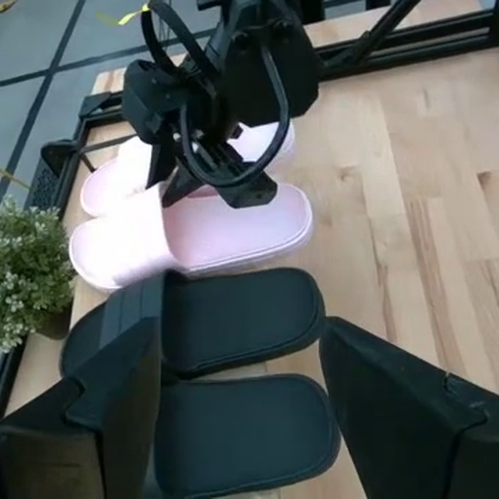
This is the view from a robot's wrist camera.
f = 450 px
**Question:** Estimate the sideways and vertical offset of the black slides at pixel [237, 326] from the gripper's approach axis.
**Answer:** right 2.1 cm, down 13.0 cm

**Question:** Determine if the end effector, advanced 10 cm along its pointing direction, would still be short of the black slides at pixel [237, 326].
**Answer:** yes

